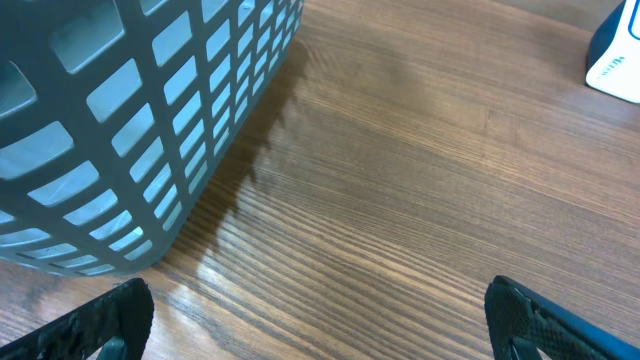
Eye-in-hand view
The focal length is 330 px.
Question: Checking: how far is the surface at 500,91 from the surface at 298,149 in cm? Return JSON.
Answer: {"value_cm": 28.3}

Question: Quick check: how far is the surface at 621,17 from the surface at 491,40 in cm? Return JSON.
Answer: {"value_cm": 14.8}

Question: Which is further into the scene, the surface at 491,40 or the surface at 262,247? Return JSON.
Answer: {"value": "surface at 491,40"}

Question: What's the depth of the surface at 298,149 in this frame in cm? Return JSON.
Answer: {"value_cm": 32.5}

Question: How much is the distance from the surface at 143,341 to the surface at 300,280 in cm? Return JSON.
Answer: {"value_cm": 17.3}

Question: Tell me the distance between the camera and the surface at 500,91. Use cm. Return JSON.
Answer: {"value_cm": 41.6}

Question: Say whether the surface at 300,280 is located less than 54 cm from the camera that shot this. Return JSON.
Answer: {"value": true}

Question: Need the farther of the surface at 143,341 and the surface at 621,17 from the camera. Return JSON.
Answer: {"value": "surface at 621,17"}

